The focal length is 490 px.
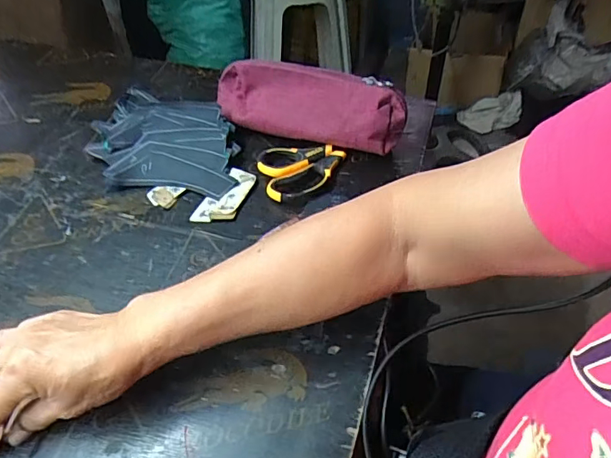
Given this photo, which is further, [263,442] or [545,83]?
[545,83]

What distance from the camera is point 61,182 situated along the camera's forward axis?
57.2 centimetres

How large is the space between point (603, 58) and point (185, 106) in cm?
151.8

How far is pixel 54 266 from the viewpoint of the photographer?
483mm

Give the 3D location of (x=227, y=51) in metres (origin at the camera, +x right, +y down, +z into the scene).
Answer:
(-0.287, -0.659, 1.840)

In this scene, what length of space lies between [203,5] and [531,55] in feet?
3.734

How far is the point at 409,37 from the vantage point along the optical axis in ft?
6.480

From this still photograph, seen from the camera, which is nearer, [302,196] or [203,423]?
[203,423]

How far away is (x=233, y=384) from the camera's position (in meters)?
0.391

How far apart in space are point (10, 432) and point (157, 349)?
0.417 ft

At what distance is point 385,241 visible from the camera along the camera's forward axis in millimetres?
348

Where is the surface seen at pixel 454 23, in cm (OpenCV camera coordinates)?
(38.2, -52.5, 125.5)

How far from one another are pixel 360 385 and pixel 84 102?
55.1 centimetres

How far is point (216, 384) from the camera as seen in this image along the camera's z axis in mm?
392

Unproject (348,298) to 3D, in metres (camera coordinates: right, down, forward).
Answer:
(0.032, 0.052, 0.363)

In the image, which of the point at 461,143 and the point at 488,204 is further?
the point at 461,143

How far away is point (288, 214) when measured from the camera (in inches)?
20.35

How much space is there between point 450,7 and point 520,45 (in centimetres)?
59.6

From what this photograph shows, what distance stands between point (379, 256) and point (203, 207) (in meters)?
0.246

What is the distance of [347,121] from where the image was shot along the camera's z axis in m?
0.553

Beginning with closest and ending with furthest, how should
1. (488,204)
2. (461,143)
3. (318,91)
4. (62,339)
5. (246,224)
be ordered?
(488,204) < (62,339) < (246,224) < (318,91) < (461,143)

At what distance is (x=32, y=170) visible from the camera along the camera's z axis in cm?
59.0

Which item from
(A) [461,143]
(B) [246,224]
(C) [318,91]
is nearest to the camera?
(B) [246,224]
